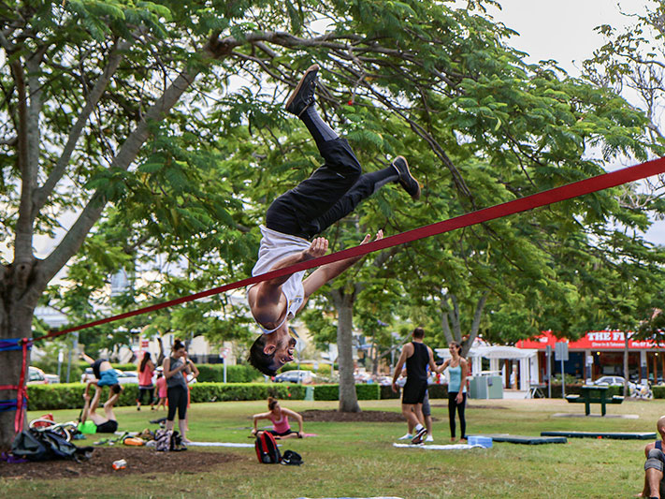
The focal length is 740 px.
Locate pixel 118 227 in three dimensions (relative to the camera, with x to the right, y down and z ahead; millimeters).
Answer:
(-5082, -532, 17524)

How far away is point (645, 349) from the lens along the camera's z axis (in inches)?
1965

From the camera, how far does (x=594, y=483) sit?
347 inches

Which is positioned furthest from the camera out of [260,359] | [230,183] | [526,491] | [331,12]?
[230,183]

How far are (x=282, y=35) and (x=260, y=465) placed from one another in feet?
20.2

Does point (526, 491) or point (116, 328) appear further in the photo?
point (116, 328)

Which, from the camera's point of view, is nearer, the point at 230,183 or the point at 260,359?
the point at 260,359

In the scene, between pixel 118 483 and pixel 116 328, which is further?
pixel 116 328

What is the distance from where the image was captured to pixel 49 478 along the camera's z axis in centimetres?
956

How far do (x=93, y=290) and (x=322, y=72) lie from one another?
962 cm

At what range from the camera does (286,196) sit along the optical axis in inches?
193

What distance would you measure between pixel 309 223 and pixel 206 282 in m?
13.0

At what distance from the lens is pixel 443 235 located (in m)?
13.0

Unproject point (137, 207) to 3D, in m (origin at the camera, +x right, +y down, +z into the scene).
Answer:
(-2.73, -0.59, 10.32)

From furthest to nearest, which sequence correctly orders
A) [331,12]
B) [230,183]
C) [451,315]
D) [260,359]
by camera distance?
[451,315]
[230,183]
[331,12]
[260,359]

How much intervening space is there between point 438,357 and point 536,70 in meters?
38.2

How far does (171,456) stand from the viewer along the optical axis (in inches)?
455

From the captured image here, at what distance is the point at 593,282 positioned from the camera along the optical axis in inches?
677

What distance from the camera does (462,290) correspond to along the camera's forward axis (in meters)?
14.8

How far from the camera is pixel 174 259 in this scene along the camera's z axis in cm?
1478

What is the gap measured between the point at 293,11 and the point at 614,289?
1334 centimetres

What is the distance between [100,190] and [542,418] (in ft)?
53.2

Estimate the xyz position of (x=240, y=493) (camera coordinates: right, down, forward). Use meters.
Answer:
(-1.03, 2.73, 8.27)
